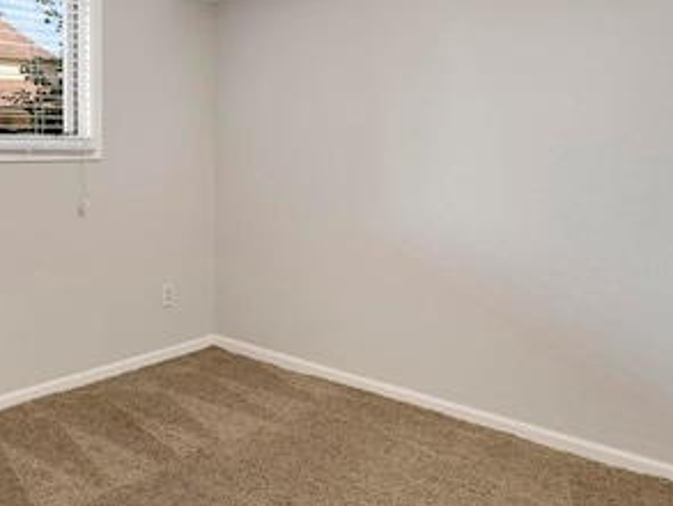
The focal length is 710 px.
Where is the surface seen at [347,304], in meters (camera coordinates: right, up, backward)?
(0.03, -0.25, -3.73)

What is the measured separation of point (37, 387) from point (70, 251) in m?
0.65

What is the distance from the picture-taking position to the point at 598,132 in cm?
300

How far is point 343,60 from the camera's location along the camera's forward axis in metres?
3.57

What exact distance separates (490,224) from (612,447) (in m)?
0.95

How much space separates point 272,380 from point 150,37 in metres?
1.89

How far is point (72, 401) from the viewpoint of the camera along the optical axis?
3223 mm

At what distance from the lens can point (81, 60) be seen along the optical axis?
10.8ft

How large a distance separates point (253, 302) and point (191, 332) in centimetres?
41

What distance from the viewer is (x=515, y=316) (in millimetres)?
3274

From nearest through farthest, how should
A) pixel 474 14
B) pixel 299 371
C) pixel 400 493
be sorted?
pixel 400 493 → pixel 474 14 → pixel 299 371

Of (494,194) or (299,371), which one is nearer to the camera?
(494,194)

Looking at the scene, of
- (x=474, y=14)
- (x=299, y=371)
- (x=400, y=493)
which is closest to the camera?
(x=400, y=493)

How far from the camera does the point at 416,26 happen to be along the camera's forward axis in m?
3.34

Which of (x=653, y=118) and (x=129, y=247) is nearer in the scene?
(x=653, y=118)

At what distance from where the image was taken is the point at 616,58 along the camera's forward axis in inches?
115

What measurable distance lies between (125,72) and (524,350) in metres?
2.26

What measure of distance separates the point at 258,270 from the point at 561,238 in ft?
5.26

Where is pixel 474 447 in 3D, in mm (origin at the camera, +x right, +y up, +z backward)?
(509, -757, -3146)

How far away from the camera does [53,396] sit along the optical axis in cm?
326

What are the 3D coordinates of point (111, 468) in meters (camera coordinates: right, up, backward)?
(-0.85, -0.80, -2.65)

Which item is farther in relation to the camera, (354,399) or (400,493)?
(354,399)

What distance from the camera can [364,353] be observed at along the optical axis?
12.2 feet
